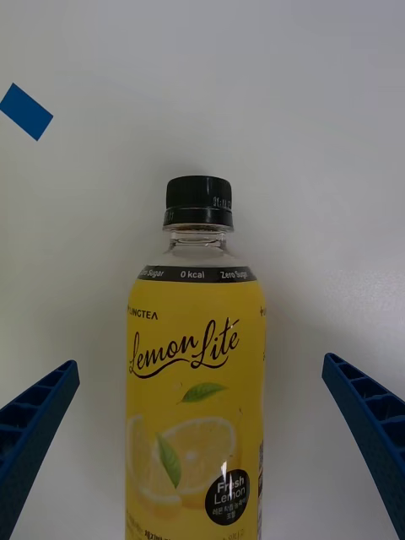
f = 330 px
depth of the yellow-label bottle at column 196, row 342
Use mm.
The distance between the lens and the yellow-label bottle at column 196, row 342 is 124mm.
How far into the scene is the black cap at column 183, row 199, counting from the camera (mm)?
Relative to the camera, the black cap at column 183, row 199 sits at a depth of 141mm.
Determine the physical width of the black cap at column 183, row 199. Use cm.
The real-world width of the black cap at column 183, row 199 is close to 2.8cm.
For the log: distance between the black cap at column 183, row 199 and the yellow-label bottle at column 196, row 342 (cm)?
The distance of the black cap at column 183, row 199 from the yellow-label bottle at column 196, row 342 is about 6.0cm.
